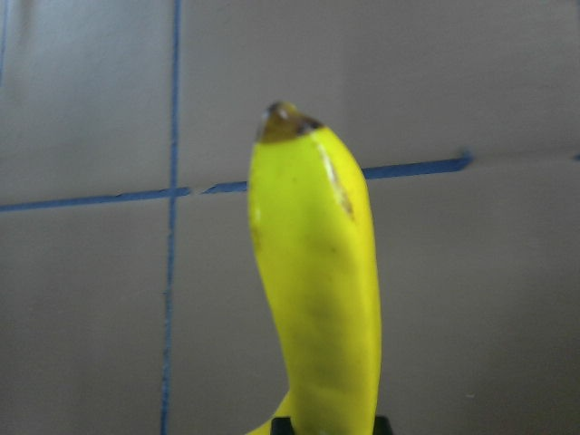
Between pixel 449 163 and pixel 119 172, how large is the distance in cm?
38.6

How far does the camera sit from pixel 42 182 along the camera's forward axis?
1.957ft

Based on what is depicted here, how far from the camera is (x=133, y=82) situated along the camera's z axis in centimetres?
52.3

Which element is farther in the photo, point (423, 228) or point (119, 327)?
point (119, 327)

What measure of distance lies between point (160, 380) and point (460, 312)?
0.32 metres

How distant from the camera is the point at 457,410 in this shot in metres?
0.31

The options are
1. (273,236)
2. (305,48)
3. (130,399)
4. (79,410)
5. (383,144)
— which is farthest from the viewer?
(79,410)

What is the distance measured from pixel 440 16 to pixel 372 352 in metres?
0.32

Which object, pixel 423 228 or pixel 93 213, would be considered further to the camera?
pixel 93 213

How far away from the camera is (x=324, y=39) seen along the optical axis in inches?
15.63

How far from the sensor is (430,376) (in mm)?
320

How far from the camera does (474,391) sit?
0.30m

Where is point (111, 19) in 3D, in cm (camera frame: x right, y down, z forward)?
(-24.1, -26.3, 55.9)

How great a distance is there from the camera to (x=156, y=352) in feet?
1.50

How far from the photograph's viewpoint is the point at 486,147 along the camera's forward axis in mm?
319

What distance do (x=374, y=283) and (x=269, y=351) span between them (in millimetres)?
288

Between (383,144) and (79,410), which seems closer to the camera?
(383,144)

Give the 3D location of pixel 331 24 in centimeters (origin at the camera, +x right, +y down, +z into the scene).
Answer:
(3.8, -18.2, 39.6)

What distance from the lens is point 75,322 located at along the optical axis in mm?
529

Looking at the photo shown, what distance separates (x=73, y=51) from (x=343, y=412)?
2.104ft

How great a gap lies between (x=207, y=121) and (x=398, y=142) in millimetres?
213

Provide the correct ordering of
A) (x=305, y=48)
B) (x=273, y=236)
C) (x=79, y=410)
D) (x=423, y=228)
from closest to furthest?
(x=273, y=236) → (x=423, y=228) → (x=305, y=48) → (x=79, y=410)

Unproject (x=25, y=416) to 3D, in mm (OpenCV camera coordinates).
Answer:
(-356, 269, 558)
